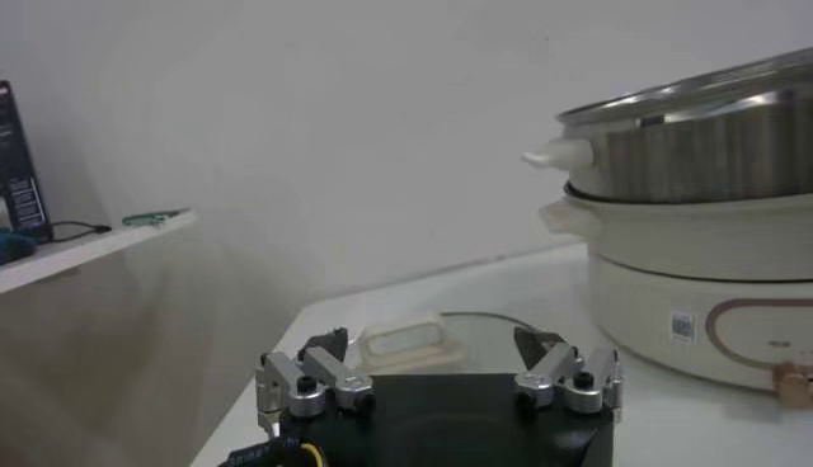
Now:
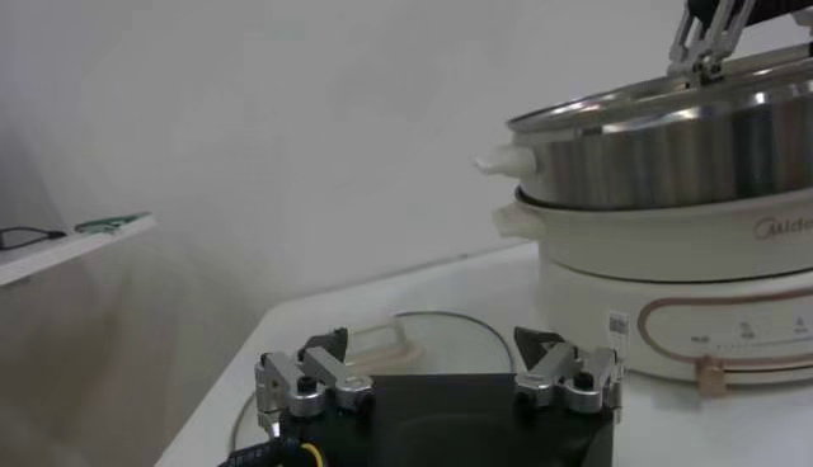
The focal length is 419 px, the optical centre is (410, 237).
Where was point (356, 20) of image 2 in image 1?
[395, 17]
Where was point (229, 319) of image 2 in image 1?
[264, 315]
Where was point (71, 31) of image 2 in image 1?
[122, 33]
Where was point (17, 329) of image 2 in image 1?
[66, 320]
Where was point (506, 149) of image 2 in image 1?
[558, 142]
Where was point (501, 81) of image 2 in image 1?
[542, 77]
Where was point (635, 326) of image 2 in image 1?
[703, 329]
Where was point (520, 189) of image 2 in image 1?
[569, 184]
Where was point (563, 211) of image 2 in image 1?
[620, 205]
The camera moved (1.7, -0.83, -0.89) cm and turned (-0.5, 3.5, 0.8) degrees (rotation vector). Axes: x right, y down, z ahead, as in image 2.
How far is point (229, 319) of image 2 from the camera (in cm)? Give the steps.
Same point in image 1: (264, 315)
Lens distortion: small
Without the rotation = (264, 315) rotated by (0.5, -3.5, -0.8) degrees = (236, 315)
Disparity in x = 236 - 229 = 7 px, too small to triangulate
Depth by eye ≈ 77.0 cm
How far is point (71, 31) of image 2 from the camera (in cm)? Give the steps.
Same point in image 1: (122, 33)
Lens distortion: small
Without the rotation = (122, 33) rotated by (0.5, -3.5, -0.8) degrees = (78, 23)
Disparity in y = 23 - 31 = -8 px, too small to triangulate
Depth by eye ≈ 63.8 cm
